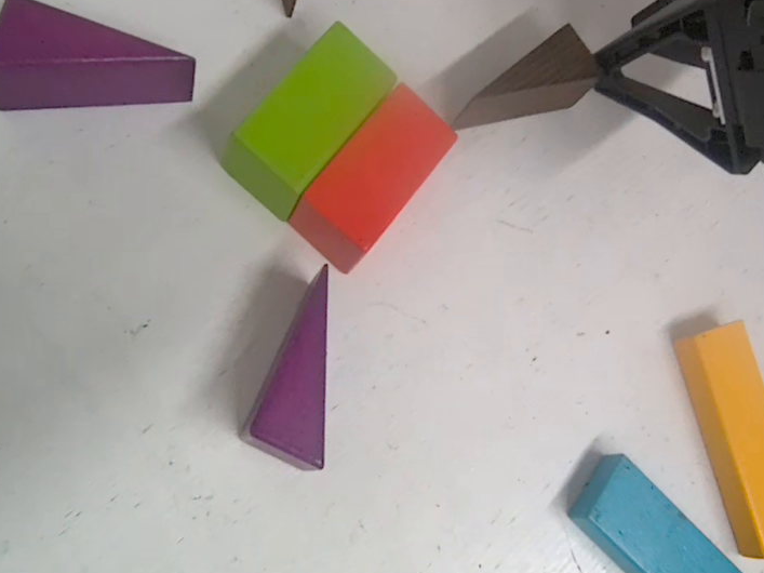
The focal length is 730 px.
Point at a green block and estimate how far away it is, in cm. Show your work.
Location: (294, 134)
Edge pixels: (275, 90), (340, 148)
Apparent size = √((340 - 275)² + (148 - 90)²) = 87 px
Real size ≈ 2.9 cm
Depth = focal length · real size / apparent size = 730 · 2.9 / 87 = 24.3 cm
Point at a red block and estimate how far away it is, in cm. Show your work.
Location: (359, 192)
Edge pixels: (315, 247), (431, 110)
Apparent size = √((431 - 315)² + (247 - 110)²) = 180 px
Real size ≈ 6.4 cm
Depth = focal length · real size / apparent size = 730 · 6.4 / 180 = 26.0 cm
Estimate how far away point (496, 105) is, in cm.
30.0
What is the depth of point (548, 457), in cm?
28.9
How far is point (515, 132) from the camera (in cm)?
31.7
